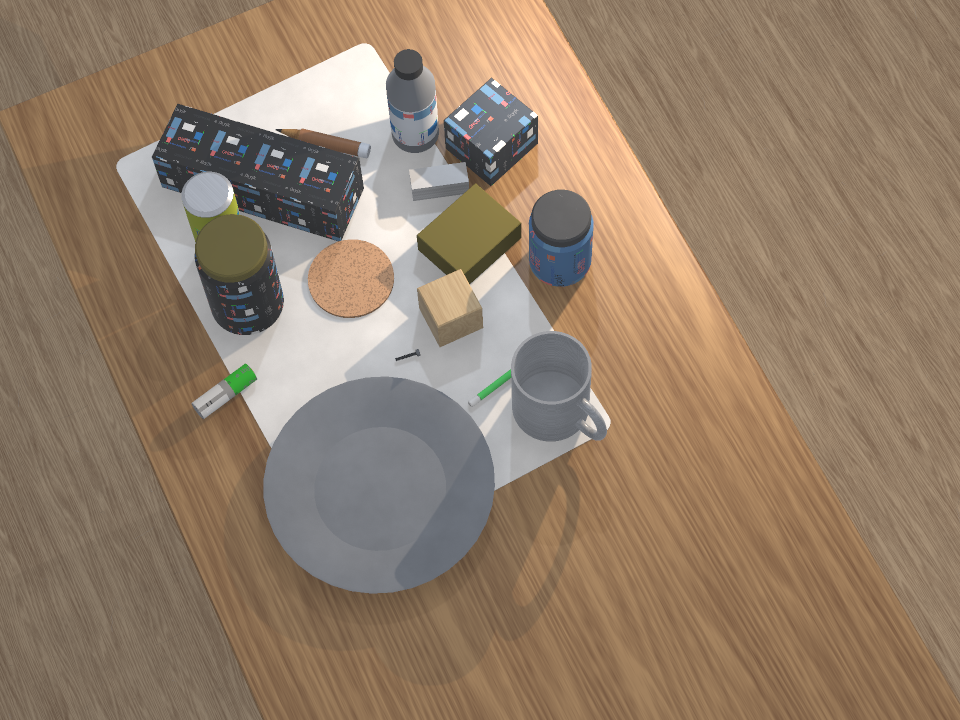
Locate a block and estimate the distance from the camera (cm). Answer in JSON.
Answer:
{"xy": [439, 181], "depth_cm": 216.1}

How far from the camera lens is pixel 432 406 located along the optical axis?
206.3 centimetres

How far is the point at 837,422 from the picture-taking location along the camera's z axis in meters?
2.95

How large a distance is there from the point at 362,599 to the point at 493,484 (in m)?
0.17

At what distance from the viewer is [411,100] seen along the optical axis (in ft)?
6.93

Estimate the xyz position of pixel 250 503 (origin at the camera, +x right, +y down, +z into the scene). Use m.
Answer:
(-0.234, 0.146, 2.041)

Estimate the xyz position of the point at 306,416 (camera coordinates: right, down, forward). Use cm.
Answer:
(-17.8, 5.8, 205.9)

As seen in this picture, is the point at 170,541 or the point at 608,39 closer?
the point at 170,541

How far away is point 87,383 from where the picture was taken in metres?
3.01

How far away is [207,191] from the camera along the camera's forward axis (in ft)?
6.69

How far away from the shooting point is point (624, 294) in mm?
2129

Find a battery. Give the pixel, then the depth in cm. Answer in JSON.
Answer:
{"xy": [224, 391], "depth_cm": 207.0}

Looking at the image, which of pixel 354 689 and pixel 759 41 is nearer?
pixel 354 689

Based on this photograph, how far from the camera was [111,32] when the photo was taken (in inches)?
128.52

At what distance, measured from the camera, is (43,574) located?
2883mm

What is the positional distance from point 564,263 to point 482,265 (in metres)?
0.10

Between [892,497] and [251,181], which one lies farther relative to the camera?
[892,497]

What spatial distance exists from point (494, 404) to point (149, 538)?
0.98m

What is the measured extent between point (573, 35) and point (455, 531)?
1.43 metres
